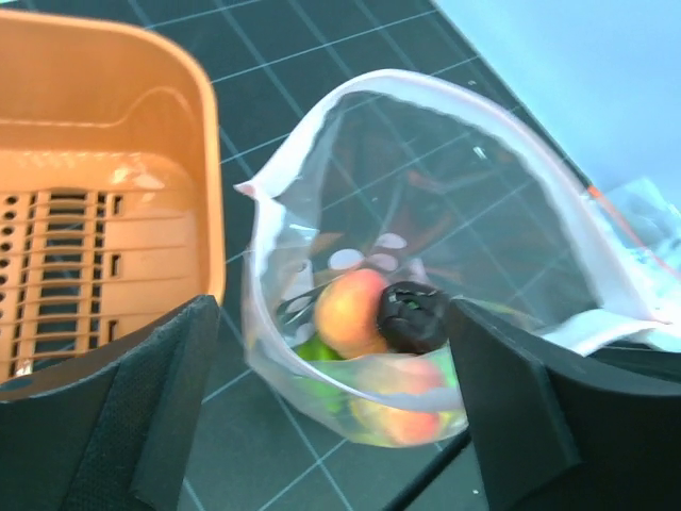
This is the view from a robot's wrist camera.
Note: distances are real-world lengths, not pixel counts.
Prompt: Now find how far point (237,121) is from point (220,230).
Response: Somewhere around 28.2 cm.

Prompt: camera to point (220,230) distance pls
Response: Looks like 27.5 cm.

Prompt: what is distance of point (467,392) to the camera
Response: I'd estimate 13.0 cm.

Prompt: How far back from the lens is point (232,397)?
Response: I'd say 39.5 cm.

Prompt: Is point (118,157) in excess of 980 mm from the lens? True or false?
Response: False

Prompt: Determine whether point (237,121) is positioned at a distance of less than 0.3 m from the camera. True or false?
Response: False

